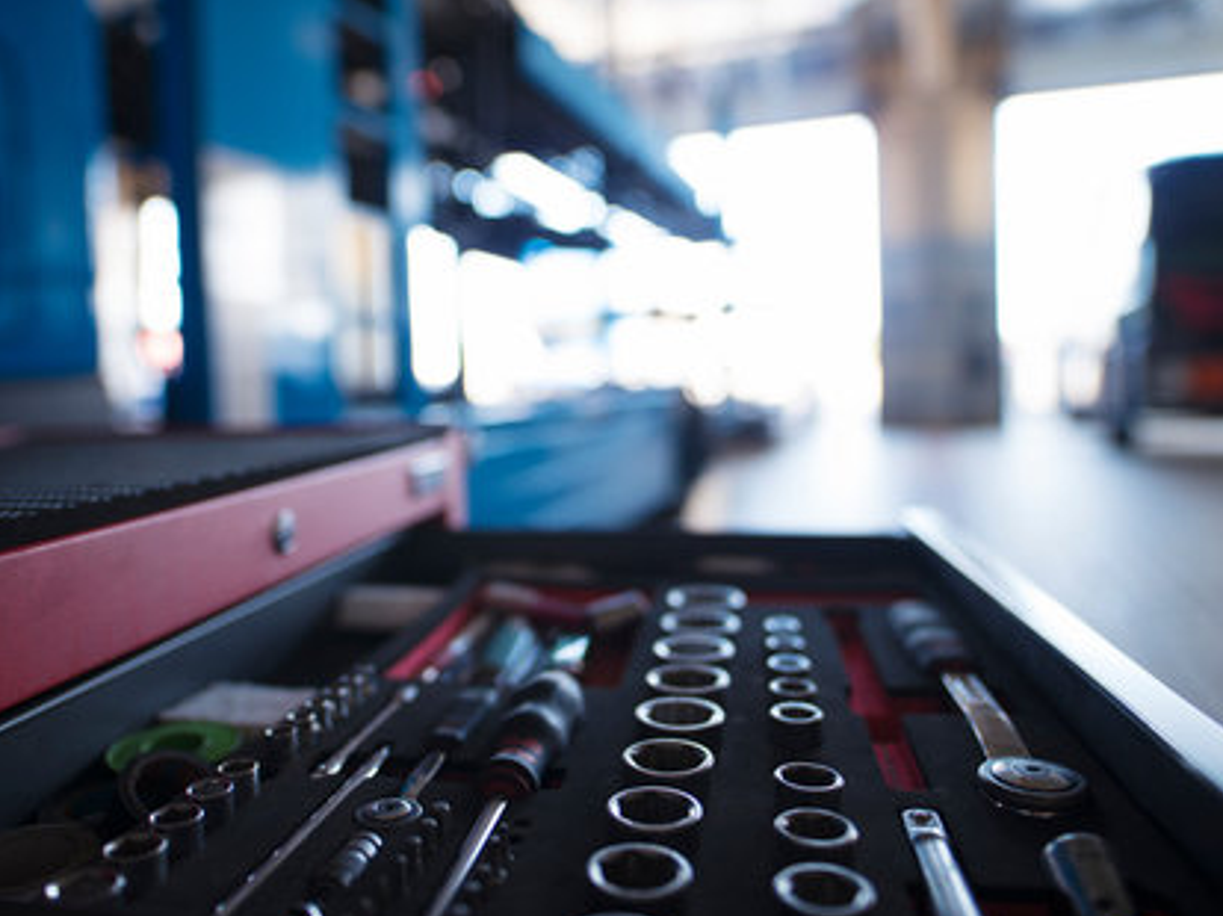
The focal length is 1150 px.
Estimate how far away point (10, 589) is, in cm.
47.0
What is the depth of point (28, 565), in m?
0.48
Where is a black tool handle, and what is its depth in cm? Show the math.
Pixel: (533, 734)
Edges: (497, 796), (568, 675)
Apparent span = √((568 − 497)² + (796 − 675)²) = 140 px
Real span ≈ 6.1 cm
Depth = focal length × real span / apparent span = 1150 × 6.1 / 140 = 50.1 cm
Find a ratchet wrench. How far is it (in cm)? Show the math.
Pixel: (985, 719)
Edges: (899, 604), (1056, 814)
Apparent span = √((1056 − 899)² + (814 − 604)²) = 262 px
Real span ≈ 11.7 cm
Depth = focal length × real span / apparent span = 1150 × 11.7 / 262 = 51.4 cm
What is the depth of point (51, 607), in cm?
49.5
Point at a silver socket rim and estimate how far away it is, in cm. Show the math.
Pixel: (639, 855)
Edges: (589, 870), (695, 876)
Apparent span = √((695 − 589)² + (876 − 870)²) = 106 px
Real span ≈ 3.7 cm
Depth = focal length × real span / apparent span = 1150 × 3.7 / 106 = 40.1 cm
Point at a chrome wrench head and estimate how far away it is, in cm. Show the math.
Pixel: (1032, 784)
Edges: (979, 775), (1085, 793)
Apparent span = √((1085 − 979)² + (793 − 775)²) = 108 px
Real span ≈ 4.3 cm
Depth = focal length × real span / apparent span = 1150 × 4.3 / 108 = 45.8 cm
